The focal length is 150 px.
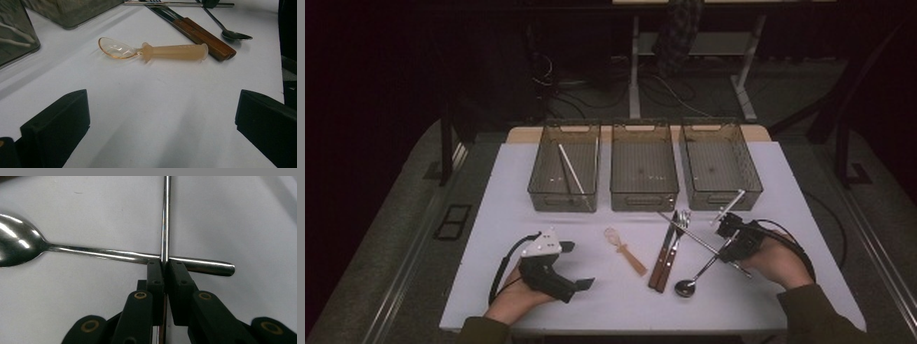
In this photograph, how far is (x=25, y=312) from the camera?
4.51 inches

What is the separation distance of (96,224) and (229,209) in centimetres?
9.2

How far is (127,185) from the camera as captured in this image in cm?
10.3

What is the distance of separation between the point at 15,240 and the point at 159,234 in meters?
0.097

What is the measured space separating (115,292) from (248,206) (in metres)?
0.109

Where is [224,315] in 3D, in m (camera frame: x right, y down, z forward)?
(0.028, 0.020, 0.056)

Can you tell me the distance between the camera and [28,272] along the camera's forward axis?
11.2 centimetres

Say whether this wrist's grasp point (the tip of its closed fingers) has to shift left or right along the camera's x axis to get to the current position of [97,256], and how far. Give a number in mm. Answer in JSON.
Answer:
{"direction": "left", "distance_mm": 45}

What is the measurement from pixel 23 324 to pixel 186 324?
12.2 centimetres

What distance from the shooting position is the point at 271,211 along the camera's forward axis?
102mm

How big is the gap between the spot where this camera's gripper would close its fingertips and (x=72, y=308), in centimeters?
7.0

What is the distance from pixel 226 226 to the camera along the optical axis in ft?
0.339

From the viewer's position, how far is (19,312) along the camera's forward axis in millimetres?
115

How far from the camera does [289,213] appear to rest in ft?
0.333

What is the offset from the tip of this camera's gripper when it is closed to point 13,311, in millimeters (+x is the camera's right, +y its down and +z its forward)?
(-112, 30, 3)

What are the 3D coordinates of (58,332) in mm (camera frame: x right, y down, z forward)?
(-68, 55, 115)

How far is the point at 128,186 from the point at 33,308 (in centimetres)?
11.4

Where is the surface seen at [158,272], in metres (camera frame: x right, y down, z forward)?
(0.006, 0.006, 0.083)

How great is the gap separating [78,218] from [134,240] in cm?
4.2

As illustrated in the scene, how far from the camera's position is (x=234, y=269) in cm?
10.5

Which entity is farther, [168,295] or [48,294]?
[48,294]

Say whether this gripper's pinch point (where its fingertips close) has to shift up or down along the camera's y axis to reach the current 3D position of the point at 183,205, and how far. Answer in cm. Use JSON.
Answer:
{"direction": "up", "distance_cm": 4.6}

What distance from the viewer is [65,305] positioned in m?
0.113

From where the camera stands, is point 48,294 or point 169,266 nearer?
point 169,266
